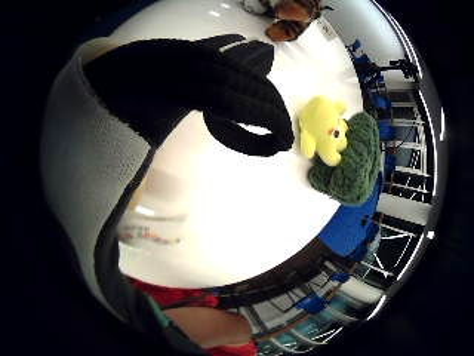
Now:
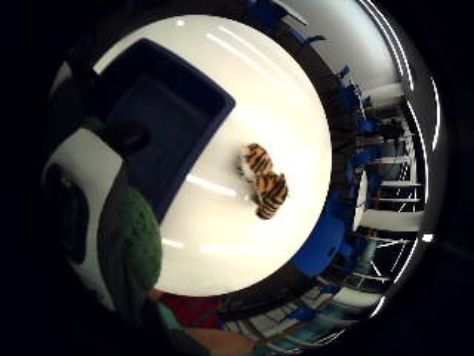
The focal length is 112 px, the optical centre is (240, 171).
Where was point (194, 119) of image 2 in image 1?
out of view
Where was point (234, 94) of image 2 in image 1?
out of view
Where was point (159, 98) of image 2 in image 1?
out of view
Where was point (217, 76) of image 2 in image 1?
out of view
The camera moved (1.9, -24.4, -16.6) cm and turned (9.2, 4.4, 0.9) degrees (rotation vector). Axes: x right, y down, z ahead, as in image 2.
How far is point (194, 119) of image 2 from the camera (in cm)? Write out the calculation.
In image 1: out of view, so can't triangulate
Depth by eye: about 21.2 cm
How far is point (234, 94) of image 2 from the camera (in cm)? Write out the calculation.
In image 1: out of view, so can't triangulate
Depth by eye: about 24.9 cm
